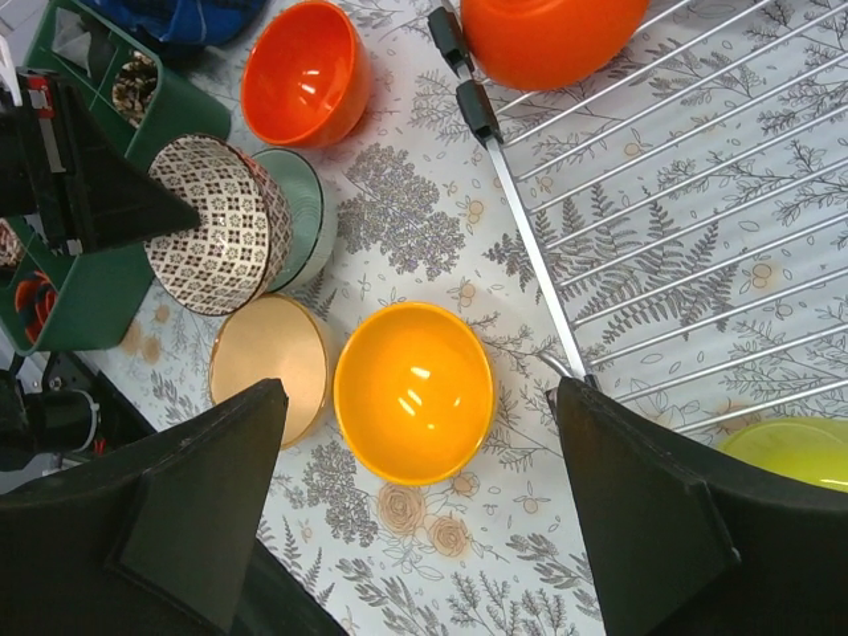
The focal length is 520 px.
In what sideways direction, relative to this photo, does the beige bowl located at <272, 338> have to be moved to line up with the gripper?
right
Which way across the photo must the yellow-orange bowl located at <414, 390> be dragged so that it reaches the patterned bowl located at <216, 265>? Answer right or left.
left
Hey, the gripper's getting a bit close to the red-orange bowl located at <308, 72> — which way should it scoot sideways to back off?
right
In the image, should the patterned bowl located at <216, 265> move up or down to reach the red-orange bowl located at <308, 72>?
up
